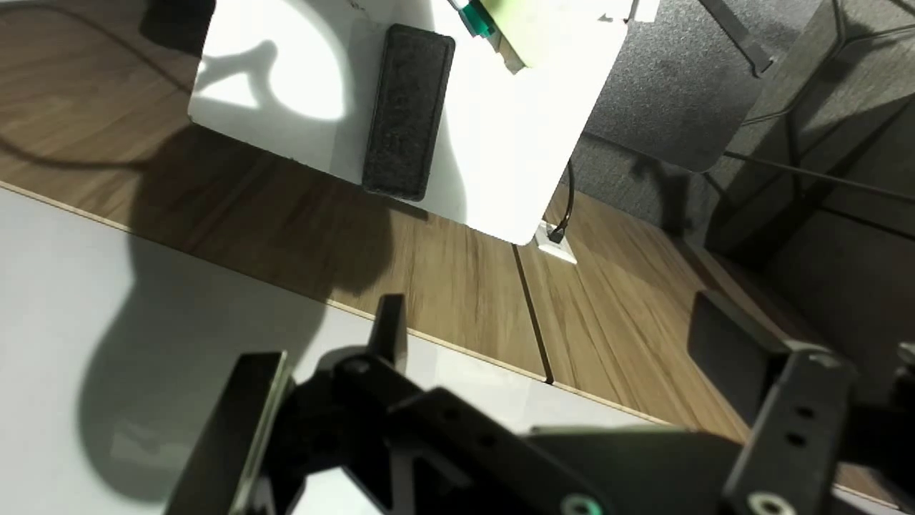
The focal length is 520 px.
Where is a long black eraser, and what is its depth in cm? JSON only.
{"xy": [417, 56], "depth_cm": 39.3}
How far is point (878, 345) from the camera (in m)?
1.091
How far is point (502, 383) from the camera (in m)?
0.578
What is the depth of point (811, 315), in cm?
126.0
